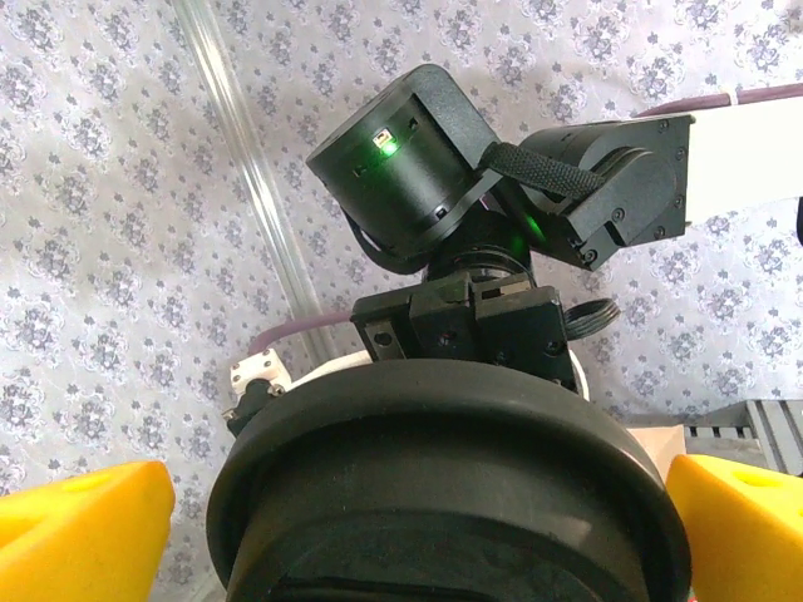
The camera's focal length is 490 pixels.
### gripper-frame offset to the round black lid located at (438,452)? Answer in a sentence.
It's 3 mm to the right, 23 mm up and 16 mm back.

